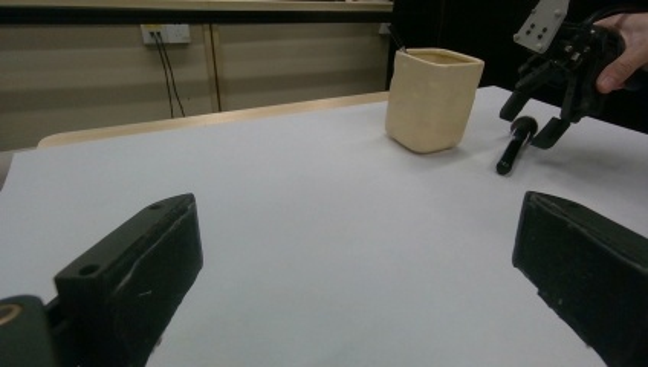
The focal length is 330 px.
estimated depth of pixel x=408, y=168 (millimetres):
375
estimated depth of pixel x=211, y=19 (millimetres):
1002
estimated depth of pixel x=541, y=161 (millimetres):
410
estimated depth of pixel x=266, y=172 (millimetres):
351
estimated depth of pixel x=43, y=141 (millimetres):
439
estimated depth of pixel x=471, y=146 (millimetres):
435
